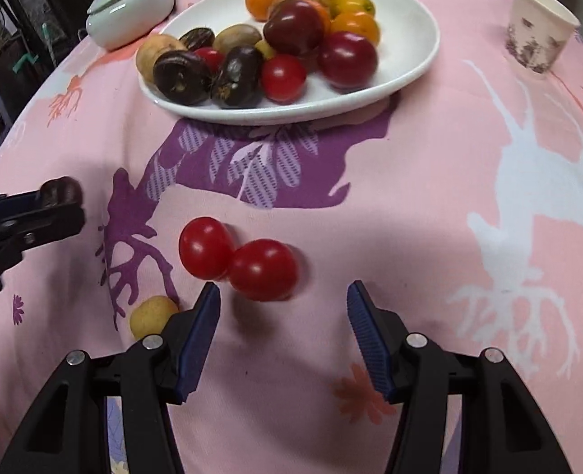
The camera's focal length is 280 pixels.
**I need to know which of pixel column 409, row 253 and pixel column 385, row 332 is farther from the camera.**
pixel column 409, row 253

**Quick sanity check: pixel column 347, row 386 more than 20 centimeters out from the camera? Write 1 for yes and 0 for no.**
0

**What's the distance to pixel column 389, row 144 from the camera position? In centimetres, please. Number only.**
15.5

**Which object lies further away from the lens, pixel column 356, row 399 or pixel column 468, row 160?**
pixel column 468, row 160

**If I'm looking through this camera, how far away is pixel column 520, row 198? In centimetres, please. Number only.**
12.7

